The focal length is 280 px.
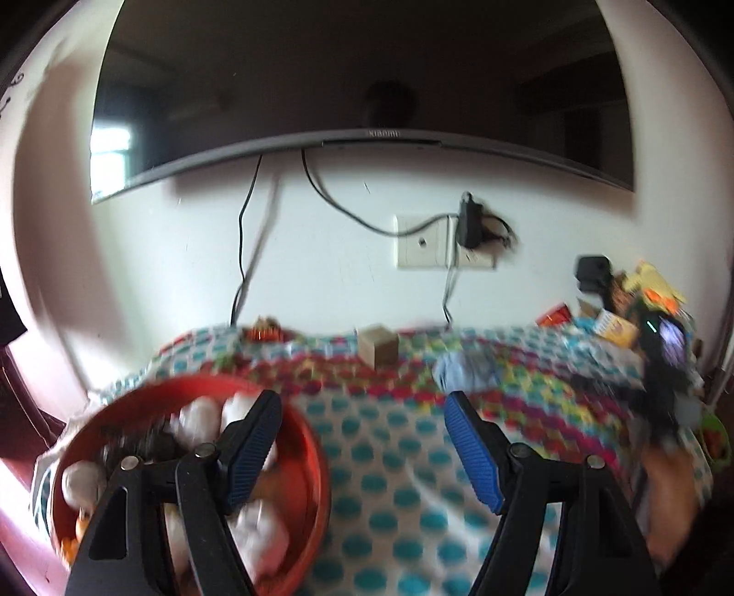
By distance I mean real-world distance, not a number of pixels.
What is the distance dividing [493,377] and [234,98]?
0.504 meters

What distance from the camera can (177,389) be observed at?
0.314 meters

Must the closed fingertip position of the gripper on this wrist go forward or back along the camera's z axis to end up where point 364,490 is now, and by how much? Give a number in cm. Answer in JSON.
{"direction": "forward", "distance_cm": 9.7}

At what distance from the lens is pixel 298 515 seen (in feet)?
0.655

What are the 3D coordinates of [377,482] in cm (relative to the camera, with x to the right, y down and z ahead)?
(1.5, 15.8, 23.5)

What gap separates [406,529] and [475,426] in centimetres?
17.3

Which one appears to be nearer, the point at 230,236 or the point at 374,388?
the point at 374,388

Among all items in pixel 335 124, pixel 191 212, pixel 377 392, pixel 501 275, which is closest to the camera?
pixel 335 124

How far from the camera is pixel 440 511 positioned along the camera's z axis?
19.9 cm

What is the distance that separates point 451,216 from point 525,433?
13.19 inches

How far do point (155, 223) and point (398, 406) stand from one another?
52.5 cm

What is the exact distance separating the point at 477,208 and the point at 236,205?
1.242 ft

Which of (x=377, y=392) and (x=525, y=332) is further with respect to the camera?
(x=525, y=332)

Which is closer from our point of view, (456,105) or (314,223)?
(456,105)

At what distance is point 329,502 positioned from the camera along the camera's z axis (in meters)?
0.182

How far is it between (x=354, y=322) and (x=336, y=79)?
387mm

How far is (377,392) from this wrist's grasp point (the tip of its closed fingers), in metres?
0.239

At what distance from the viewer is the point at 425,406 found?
33.1 cm

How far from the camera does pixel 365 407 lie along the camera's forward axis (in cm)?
33.4

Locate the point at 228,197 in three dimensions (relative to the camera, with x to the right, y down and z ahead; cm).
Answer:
(-22.1, -19.6, 39.8)

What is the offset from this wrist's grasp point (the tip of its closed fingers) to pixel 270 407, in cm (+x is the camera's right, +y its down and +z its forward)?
(-3.5, 0.1, -2.8)

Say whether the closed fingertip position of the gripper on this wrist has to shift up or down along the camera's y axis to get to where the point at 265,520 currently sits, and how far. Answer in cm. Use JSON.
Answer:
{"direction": "down", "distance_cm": 12.1}

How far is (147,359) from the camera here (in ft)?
1.742

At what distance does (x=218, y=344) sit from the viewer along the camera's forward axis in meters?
0.422

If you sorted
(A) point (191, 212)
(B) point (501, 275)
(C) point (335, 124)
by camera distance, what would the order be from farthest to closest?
(B) point (501, 275), (A) point (191, 212), (C) point (335, 124)

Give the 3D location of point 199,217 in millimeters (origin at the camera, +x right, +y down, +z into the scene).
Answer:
(-281, -172, 409)

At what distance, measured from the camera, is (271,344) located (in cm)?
47.1
